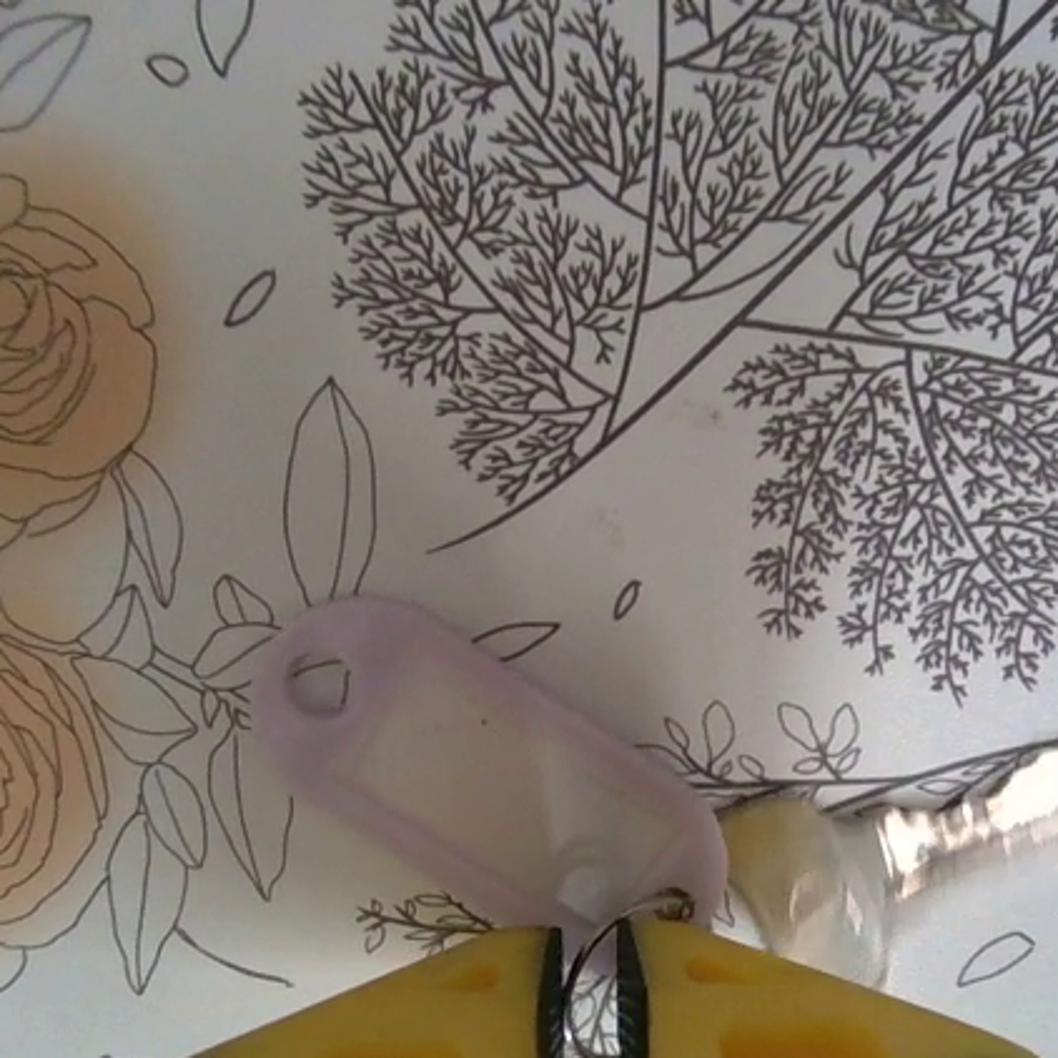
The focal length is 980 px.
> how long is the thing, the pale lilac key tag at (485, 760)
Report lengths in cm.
4.5 cm
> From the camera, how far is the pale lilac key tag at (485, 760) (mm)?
94 mm
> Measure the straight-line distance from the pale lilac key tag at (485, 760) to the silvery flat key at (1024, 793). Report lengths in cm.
5.3 cm
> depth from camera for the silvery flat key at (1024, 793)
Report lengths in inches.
3.7 in
